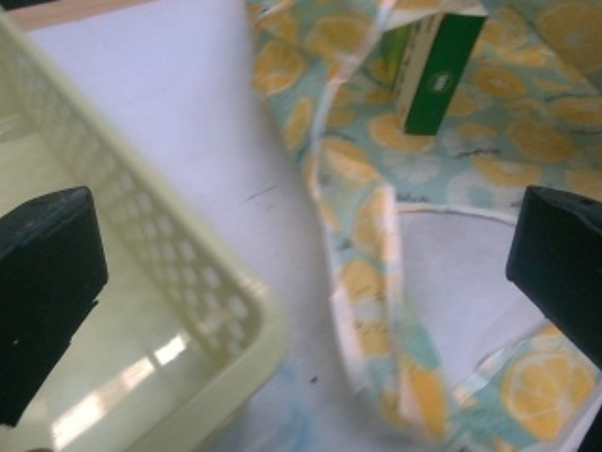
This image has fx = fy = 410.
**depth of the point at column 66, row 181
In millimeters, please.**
251 millimeters.

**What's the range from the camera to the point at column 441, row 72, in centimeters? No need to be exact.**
28 centimeters.

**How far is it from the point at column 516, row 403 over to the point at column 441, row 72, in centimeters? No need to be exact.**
21 centimeters.

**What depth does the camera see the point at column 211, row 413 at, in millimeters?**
100 millimeters.

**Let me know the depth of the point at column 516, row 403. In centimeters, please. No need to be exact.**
19 centimeters.

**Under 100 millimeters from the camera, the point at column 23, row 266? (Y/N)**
Y.

